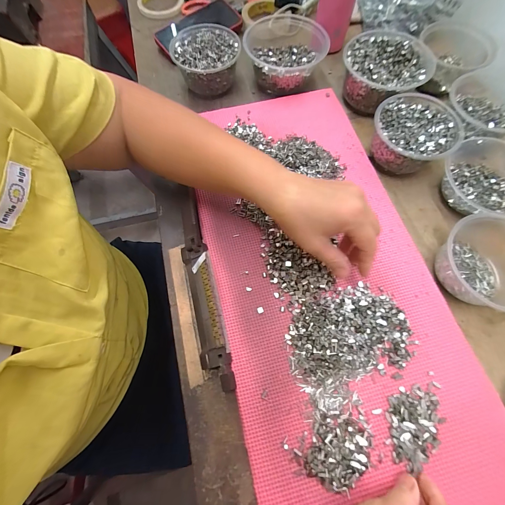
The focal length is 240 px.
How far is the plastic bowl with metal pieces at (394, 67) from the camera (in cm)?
40.4
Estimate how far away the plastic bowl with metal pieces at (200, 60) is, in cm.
42.9
